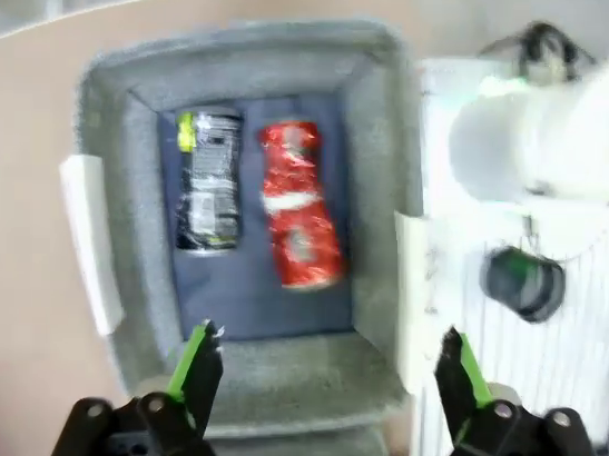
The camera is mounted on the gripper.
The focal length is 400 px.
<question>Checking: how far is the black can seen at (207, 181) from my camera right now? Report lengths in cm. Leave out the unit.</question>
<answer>29.8</answer>
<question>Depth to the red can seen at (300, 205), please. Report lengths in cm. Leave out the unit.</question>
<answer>30.2</answer>
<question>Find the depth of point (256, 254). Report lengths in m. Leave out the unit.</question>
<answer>0.350</answer>
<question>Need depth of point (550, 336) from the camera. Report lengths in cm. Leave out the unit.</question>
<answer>53.7</answer>
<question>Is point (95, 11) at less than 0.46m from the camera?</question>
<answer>Yes</answer>
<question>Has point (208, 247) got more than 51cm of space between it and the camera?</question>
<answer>No</answer>
